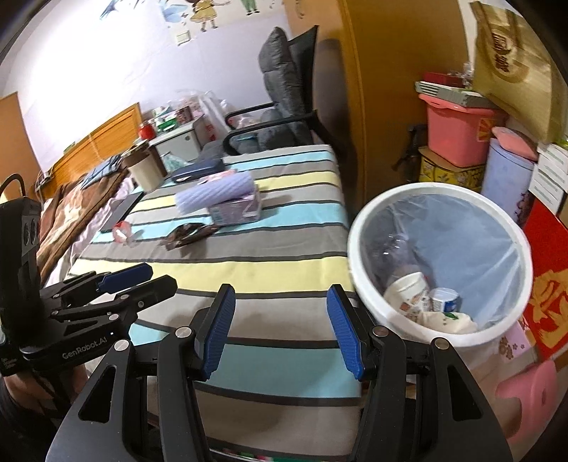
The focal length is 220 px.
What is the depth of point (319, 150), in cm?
46.4
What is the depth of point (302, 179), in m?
0.379
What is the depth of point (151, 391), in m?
0.147
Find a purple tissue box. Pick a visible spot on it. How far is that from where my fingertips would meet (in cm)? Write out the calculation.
Where the fingertips would meet: pixel (279, 295), depth ≈ 12.9 cm
Purple tissue box: pixel (245, 209), depth ≈ 30.0 cm
Ahead = object depth - fingertip depth = 30.0 - 12.9 = 17.1 cm
Right of the fingertips ≈ -4.6 cm
Down from the fingertips ≈ -7.2 cm
Distance = sqrt(ahead^2 + right^2 + down^2) = sqrt(17.1^2 + (-4.6)^2 + (-7.2)^2) = 19.1 cm
